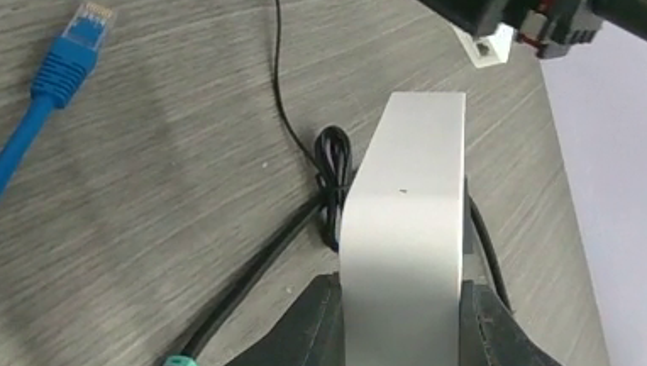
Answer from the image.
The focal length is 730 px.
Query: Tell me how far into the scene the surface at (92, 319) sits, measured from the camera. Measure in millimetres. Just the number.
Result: 254
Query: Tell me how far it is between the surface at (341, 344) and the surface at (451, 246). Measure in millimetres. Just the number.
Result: 27
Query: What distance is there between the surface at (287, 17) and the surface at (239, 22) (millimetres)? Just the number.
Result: 36
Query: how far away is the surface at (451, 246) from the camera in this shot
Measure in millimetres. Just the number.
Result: 130
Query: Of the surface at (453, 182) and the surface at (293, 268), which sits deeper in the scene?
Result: surface at (293, 268)
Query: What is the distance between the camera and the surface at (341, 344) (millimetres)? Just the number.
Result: 132
